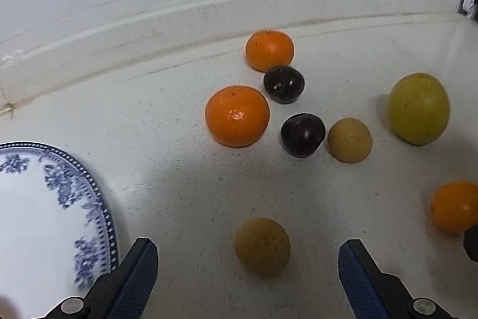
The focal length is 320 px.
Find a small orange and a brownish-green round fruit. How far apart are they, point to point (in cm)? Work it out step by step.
Small orange: at (235, 110), depth ~ 18.6 cm
Brownish-green round fruit: at (261, 240), depth ~ 13.6 cm
Difference in the image plane ~ 6.6 cm
Depth difference = 18.6 - 13.6 = 5.0 cm
Total distance = sqrt(difference in the image plane**2 + depth difference**2) = sqrt(6.6**2 + 5.0**2) = 8.3 cm
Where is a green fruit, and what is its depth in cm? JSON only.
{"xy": [419, 100], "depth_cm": 18.5}
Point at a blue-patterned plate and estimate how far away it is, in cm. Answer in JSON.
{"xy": [17, 224], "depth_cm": 15.5}
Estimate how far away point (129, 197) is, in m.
0.18
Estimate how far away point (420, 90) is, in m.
0.18
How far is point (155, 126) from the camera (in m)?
0.22
